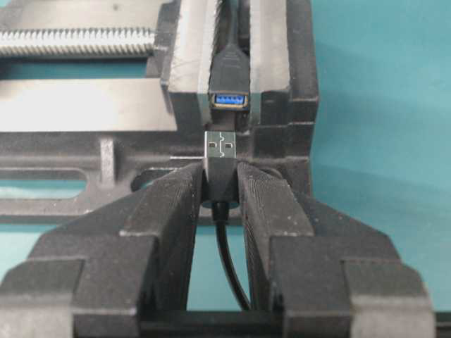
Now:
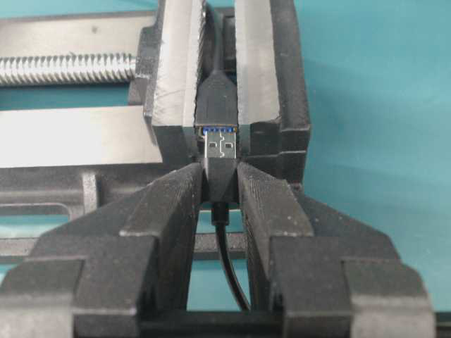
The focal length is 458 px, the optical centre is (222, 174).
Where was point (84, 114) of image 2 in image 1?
[103, 84]
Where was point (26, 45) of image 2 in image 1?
[50, 20]
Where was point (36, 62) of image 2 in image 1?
[60, 34]
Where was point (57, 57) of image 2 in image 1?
[80, 30]
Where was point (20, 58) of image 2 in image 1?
[46, 30]
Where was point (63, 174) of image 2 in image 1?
[83, 140]
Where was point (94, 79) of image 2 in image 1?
[115, 51]
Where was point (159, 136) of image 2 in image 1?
[175, 103]
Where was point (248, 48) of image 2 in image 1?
[262, 23]
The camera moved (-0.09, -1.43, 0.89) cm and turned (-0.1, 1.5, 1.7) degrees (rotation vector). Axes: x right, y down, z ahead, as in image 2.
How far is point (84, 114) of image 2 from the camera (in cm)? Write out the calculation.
In image 1: (103, 84)
Lens distortion: small
With the camera's turn undone = (103, 84) rotated by (0.1, -1.5, -1.7) degrees = (87, 86)
Shift in y = 86 - 114 = -28 px
Pixels from centre = 86 - 174 = -88 px
Depth = (focal length * move down - pixels from centre * move ahead) / shift = (458 * (-1.43) - (-88) * 0.89) / (-28) = (-654.94 - (-78.32)) / (-28) = -576.62 / (-28) = 20.6 cm
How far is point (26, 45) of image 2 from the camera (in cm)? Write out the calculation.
In image 1: (50, 20)
Lens distortion: small
With the camera's turn undone = (50, 20) rotated by (0.1, -1.5, -1.7) degrees = (31, 23)
Shift in y = 23 - 45 = -22 px
Pixels from centre = 23 - 174 = -151 px
Depth = (focal length * move down - pixels from centre * move ahead) / shift = (458 * (-1.43) - (-151) * 0.89) / (-22) = (-654.94 - (-134.39)) / (-22) = -520.55 / (-22) = 23.7 cm
